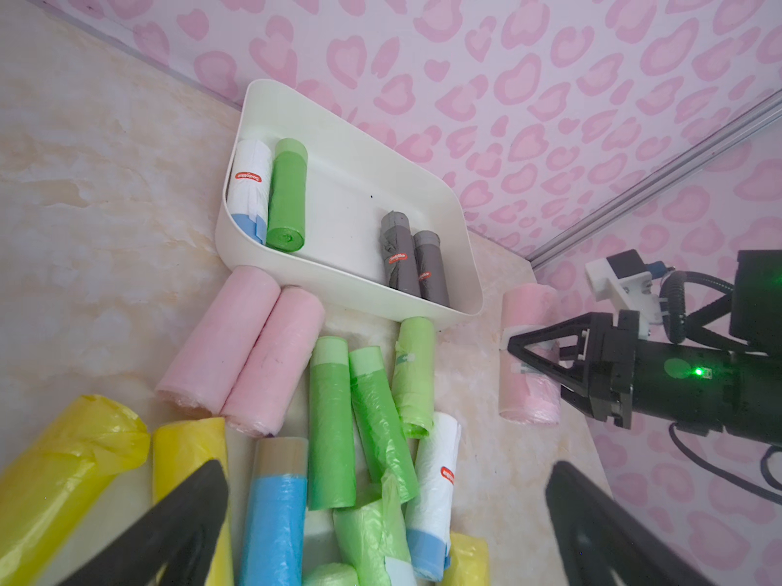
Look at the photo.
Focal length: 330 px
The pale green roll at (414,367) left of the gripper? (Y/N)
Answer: N
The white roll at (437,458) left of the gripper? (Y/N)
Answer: N
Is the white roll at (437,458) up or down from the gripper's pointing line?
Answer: In the gripper frame, pointing straight at the white roll at (437,458) requires the gripper to move down.
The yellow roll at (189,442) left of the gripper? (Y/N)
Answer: Y
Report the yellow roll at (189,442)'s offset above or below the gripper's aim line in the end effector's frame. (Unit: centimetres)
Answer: For the arm to point straight at the yellow roll at (189,442), its up/down shift in the end effector's frame is 10.3 cm down.
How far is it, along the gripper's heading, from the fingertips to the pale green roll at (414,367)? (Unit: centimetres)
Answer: Measured along the approach axis, the fingertips are short of the pale green roll at (414,367) by 24.5 cm.
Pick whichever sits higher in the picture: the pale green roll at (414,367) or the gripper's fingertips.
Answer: The pale green roll at (414,367) is higher in the picture.
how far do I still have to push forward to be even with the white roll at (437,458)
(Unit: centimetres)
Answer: In the gripper's forward direction, the gap from the tips to the white roll at (437,458) measures 17.4 cm.
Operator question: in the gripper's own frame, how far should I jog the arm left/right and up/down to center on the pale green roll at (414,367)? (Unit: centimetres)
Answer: The sideways and vertical offset from the gripper's axis to the pale green roll at (414,367) is 3.3 cm right and 16.1 cm down.
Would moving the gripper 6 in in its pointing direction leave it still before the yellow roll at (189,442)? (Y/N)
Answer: N
